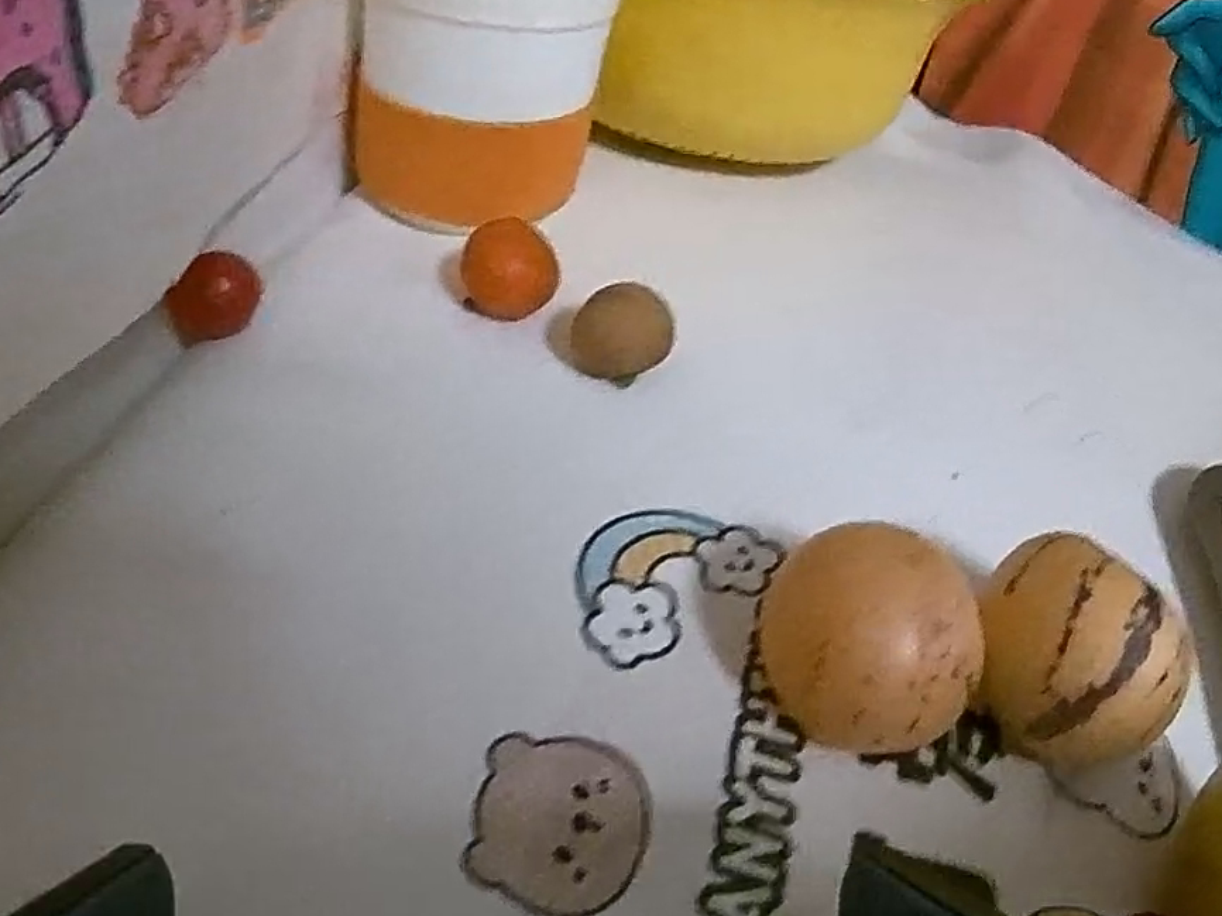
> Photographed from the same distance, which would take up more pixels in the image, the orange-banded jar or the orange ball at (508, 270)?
The orange-banded jar.
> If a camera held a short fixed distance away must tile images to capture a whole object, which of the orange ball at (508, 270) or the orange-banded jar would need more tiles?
The orange-banded jar.
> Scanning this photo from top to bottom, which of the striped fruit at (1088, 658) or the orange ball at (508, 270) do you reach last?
The striped fruit.
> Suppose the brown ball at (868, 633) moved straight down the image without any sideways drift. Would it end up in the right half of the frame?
Yes.
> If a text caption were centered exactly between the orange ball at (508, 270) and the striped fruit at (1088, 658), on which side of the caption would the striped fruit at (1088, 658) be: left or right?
Right.
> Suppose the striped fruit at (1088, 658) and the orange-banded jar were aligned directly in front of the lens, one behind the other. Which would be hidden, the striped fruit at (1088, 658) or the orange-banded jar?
The orange-banded jar.
